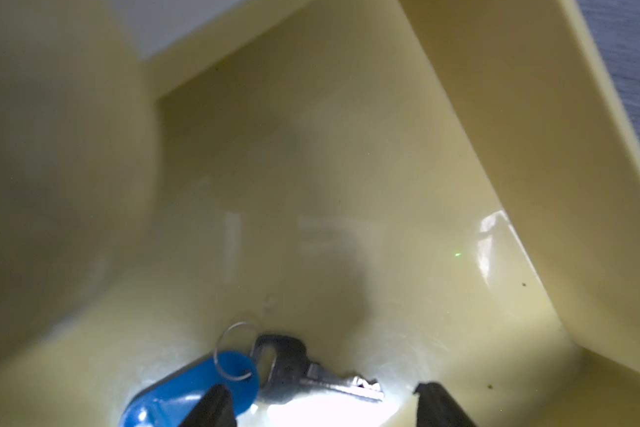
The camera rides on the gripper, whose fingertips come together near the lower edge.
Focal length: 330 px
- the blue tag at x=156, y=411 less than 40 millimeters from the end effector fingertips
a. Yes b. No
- b.
